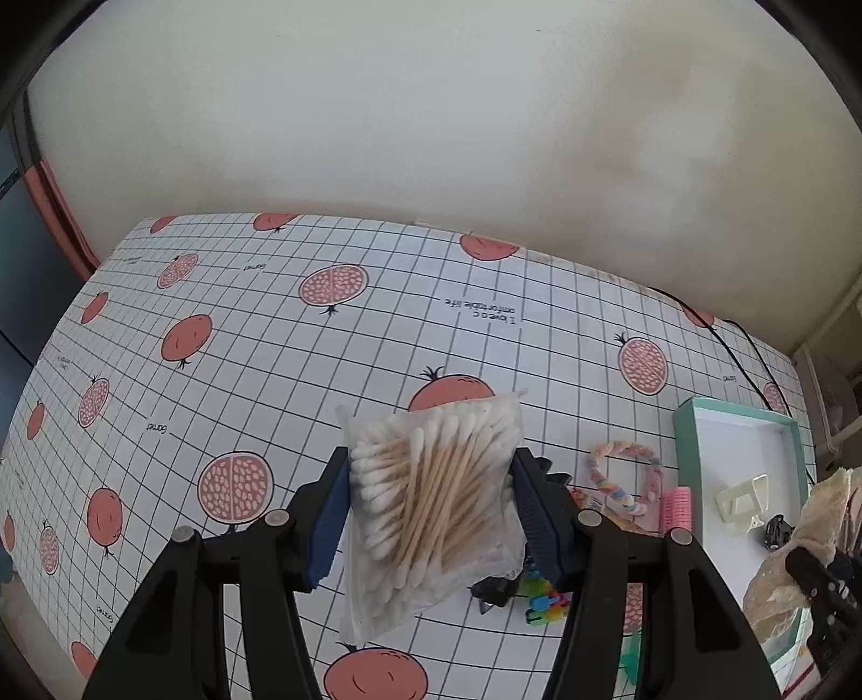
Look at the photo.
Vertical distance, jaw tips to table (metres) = 0.104
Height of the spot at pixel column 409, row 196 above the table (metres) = 0.000
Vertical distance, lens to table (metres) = 0.234
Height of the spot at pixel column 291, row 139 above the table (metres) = 0.089
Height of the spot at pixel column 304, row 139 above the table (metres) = 0.087
